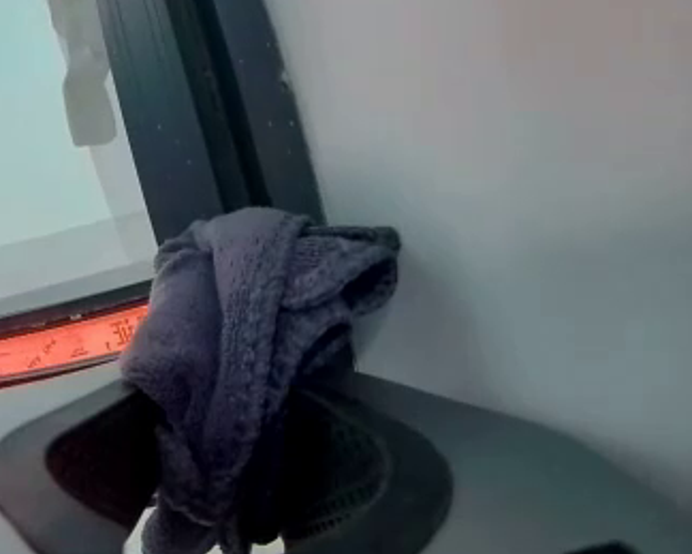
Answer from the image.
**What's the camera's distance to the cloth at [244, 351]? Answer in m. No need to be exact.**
about 0.07 metres

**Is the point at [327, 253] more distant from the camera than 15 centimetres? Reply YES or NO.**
NO

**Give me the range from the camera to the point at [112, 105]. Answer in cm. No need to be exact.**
about 16 centimetres

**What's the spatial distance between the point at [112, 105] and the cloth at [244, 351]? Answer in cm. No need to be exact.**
about 21 centimetres

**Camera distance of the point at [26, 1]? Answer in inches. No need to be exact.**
about 5 inches

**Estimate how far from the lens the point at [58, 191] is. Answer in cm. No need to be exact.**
about 22 centimetres

